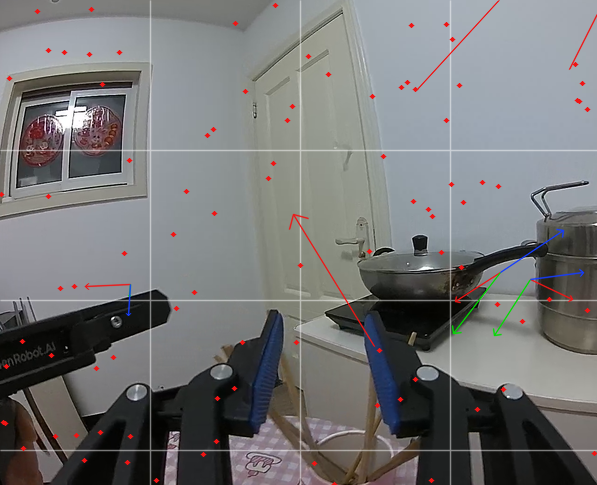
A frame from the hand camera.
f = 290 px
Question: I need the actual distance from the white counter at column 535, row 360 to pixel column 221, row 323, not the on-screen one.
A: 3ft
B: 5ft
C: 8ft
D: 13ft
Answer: B

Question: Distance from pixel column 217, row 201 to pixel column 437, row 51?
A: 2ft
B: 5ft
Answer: B

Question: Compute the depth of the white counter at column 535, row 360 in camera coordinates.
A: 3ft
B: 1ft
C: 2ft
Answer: B

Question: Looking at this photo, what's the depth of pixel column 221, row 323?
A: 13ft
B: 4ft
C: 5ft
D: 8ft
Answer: C

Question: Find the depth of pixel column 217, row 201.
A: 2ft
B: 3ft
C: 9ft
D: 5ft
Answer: D

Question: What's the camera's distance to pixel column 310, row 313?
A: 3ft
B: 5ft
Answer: B

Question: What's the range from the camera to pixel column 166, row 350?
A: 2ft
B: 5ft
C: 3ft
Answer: B

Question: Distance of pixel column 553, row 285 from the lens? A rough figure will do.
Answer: 1ft

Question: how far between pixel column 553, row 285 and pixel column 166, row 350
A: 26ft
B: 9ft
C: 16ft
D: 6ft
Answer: D

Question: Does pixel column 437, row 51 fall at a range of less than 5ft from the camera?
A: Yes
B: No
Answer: A

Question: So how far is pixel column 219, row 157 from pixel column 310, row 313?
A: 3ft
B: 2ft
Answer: A

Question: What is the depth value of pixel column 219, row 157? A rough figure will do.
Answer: 5ft

